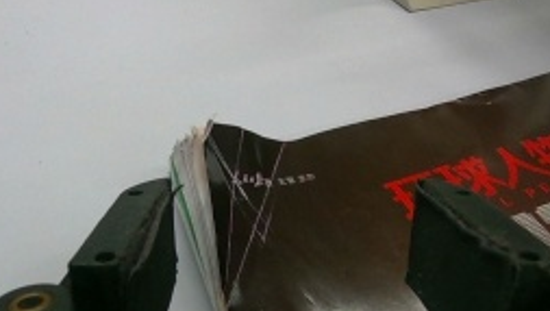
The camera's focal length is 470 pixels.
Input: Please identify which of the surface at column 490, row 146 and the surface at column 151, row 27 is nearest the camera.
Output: The surface at column 490, row 146.
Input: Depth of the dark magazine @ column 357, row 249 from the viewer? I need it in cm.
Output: Approximately 14.2 cm.
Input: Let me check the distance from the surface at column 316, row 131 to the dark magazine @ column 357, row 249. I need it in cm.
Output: Approximately 6.4 cm.
